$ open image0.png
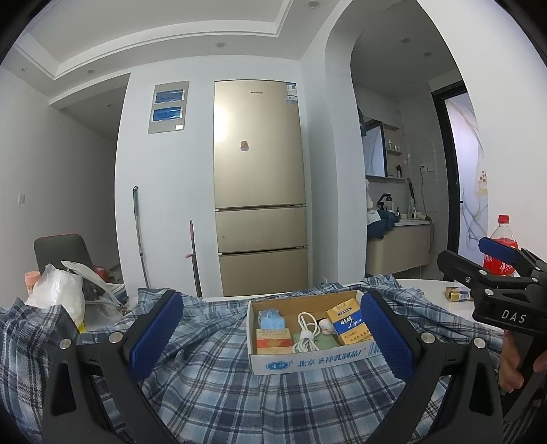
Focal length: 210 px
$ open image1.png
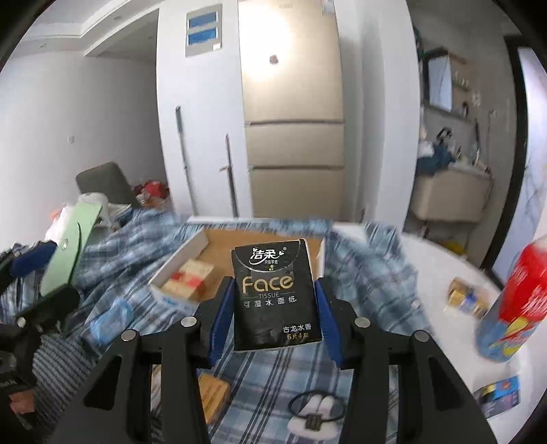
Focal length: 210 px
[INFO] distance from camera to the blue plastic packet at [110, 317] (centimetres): 22
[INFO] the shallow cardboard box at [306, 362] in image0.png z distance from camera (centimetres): 24
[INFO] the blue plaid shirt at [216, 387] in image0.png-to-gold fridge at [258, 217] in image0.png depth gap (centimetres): 99
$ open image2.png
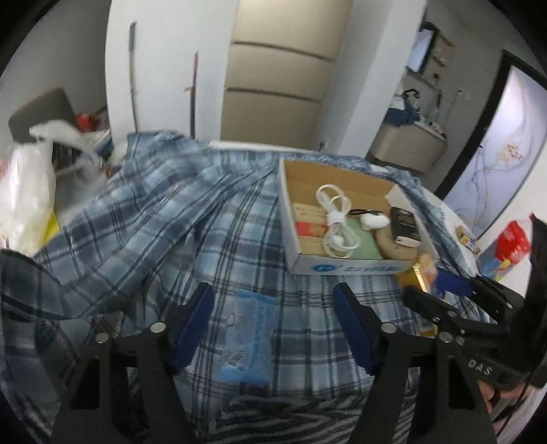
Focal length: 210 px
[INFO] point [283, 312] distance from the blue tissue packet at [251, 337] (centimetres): 6
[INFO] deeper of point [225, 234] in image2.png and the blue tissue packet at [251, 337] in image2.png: point [225, 234] in image2.png
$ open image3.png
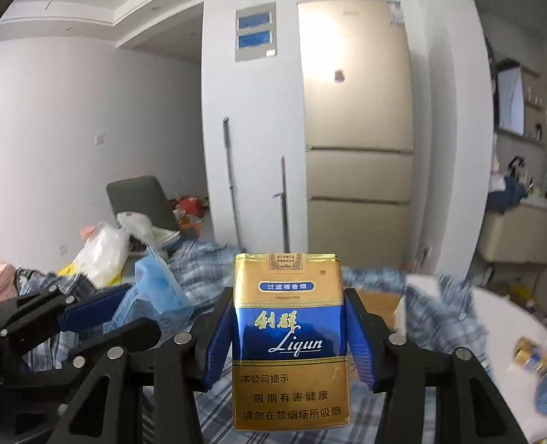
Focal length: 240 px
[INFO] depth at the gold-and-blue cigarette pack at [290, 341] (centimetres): 9
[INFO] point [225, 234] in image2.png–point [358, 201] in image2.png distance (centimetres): 24
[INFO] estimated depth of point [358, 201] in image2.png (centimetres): 36
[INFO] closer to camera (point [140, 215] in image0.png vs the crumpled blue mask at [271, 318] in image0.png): crumpled blue mask at [271, 318] in image0.png
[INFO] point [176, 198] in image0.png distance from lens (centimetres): 156
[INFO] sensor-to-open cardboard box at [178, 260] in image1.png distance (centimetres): 34
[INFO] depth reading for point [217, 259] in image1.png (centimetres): 39
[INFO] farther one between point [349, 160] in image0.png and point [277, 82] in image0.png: point [349, 160] in image0.png
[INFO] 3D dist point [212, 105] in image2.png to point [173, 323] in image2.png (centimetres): 159
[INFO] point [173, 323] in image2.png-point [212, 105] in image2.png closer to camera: point [173, 323] in image2.png
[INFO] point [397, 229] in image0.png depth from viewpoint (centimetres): 145
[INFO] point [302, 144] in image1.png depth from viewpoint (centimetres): 103
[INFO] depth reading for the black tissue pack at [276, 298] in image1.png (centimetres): 11
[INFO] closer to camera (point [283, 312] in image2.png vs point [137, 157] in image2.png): point [283, 312] in image2.png
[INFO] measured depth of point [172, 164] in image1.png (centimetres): 171
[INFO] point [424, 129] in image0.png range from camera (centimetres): 168
